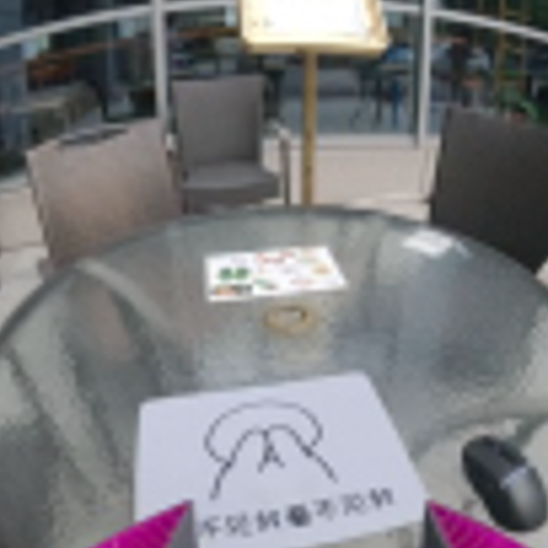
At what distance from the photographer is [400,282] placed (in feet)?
2.405

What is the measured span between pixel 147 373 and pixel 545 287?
0.641 m

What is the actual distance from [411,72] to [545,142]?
2174mm

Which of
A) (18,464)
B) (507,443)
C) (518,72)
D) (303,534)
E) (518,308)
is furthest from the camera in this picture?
(518,72)

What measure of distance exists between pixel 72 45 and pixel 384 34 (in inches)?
91.56

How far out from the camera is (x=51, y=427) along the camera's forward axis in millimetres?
476

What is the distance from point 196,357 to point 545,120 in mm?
3947

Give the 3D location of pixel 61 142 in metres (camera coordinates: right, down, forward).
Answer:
(-0.709, -0.454, 1.419)

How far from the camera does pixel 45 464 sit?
0.427 m

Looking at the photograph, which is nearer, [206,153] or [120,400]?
[120,400]

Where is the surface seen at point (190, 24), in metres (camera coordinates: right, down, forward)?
(-0.549, -1.622, 2.692)

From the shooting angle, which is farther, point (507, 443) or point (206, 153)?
point (206, 153)

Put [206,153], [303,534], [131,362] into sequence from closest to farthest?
[303,534] → [131,362] → [206,153]

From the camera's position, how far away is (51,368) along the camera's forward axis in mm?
572

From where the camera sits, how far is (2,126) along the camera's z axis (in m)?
2.806

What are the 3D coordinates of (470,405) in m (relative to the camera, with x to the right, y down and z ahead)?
(0.220, 0.144, 0.482)

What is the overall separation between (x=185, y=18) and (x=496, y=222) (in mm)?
2361

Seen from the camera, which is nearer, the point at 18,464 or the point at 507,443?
the point at 507,443

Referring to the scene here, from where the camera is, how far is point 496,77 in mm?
3159

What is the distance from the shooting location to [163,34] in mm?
2622

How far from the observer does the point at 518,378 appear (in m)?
0.515

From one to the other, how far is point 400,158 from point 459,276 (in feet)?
8.952

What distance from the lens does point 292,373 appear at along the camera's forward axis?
54.7 centimetres
